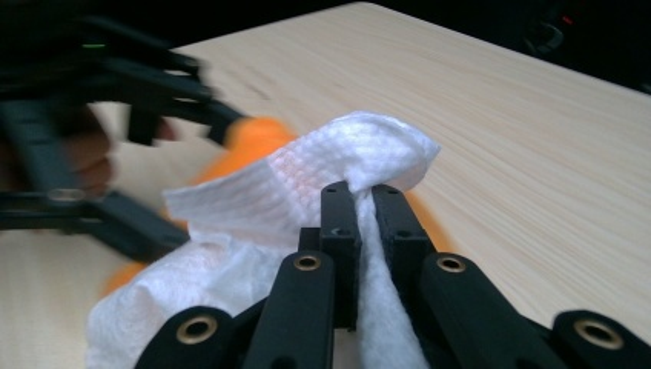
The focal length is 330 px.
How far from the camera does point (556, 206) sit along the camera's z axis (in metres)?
0.249

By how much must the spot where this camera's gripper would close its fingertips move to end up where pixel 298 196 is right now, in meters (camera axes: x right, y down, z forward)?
(-0.018, -0.002, 0.005)

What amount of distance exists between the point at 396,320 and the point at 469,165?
0.805 feet

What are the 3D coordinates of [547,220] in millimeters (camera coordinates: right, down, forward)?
(160, 26, 239)

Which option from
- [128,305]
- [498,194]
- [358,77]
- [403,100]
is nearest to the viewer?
[128,305]

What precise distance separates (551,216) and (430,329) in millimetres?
231

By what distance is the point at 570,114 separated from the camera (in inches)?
13.49

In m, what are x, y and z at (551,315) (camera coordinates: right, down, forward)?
(0.129, 0.075, 0.189)

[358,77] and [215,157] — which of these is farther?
[358,77]

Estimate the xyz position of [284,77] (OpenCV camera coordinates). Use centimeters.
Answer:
(-4.9, -12.8, 40.2)

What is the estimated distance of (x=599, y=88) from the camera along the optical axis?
38.2 cm

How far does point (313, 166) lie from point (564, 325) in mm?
82

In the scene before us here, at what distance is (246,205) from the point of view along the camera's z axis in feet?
0.368

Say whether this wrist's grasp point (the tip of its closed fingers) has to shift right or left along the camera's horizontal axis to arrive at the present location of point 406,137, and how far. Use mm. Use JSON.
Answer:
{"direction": "right", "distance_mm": 20}

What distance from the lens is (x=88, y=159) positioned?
169 mm

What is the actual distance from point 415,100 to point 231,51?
26.3 centimetres

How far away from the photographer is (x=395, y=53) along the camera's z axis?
454 millimetres

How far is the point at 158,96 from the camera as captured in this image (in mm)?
163

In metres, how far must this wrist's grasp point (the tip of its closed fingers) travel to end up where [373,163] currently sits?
0.016

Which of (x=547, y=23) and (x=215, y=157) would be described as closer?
(x=215, y=157)

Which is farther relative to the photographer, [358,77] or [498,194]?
[358,77]

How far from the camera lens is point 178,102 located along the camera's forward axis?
0.168 meters

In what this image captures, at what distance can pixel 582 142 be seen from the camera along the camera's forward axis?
0.308m

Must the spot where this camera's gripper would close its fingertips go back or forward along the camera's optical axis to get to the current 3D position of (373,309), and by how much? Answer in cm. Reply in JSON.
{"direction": "back", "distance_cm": 4.1}

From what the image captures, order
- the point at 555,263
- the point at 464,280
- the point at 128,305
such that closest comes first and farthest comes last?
the point at 464,280 → the point at 128,305 → the point at 555,263

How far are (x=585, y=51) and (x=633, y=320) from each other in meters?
1.751
